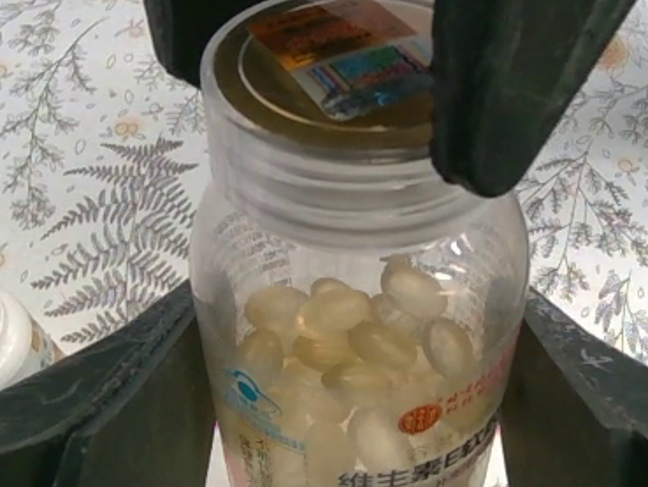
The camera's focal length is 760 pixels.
Input: How much depth separates point column 304, row 359 from point column 32, row 350?
[1] 45.3 centimetres [2] 23.8 centimetres [3] 12.5 centimetres
Output: [2]
Input: What's the range from the camera to point column 476, row 234?
[1] 9.6 centimetres [2] 20.7 centimetres
Output: [1]
Input: How far is point column 255, row 58 from where the picture was taken?
[1] 8.9 centimetres [2] 13.2 centimetres
Output: [1]
